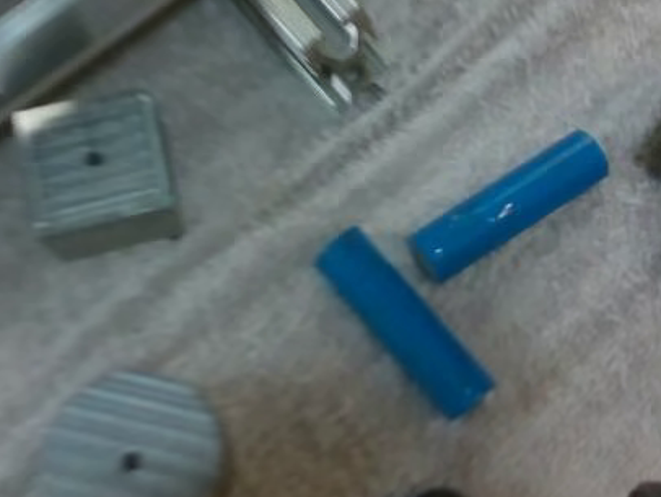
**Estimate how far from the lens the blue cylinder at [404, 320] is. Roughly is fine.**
12 inches

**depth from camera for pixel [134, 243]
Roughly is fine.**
12 inches

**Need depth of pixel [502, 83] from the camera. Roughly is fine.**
13 inches

